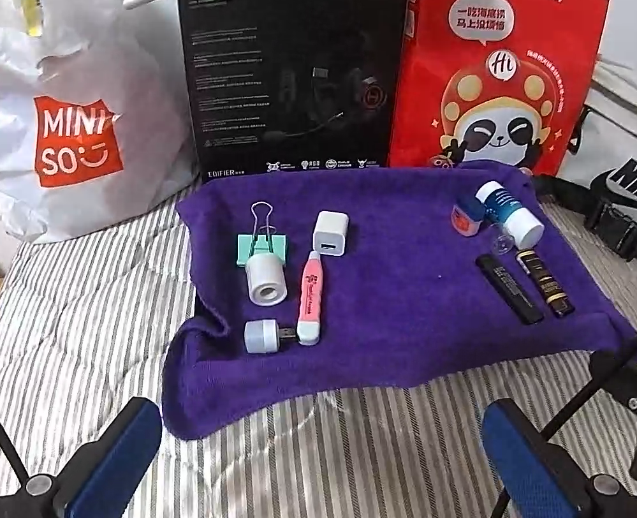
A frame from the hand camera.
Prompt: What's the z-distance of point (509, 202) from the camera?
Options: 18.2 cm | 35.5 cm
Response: 35.5 cm

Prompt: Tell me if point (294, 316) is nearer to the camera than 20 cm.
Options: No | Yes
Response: No

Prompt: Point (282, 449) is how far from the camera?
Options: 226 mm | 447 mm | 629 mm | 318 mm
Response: 226 mm

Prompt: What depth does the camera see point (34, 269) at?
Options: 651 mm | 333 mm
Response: 333 mm

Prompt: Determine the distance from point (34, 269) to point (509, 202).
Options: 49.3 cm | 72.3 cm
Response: 49.3 cm

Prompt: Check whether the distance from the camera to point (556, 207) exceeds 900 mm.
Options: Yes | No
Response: No

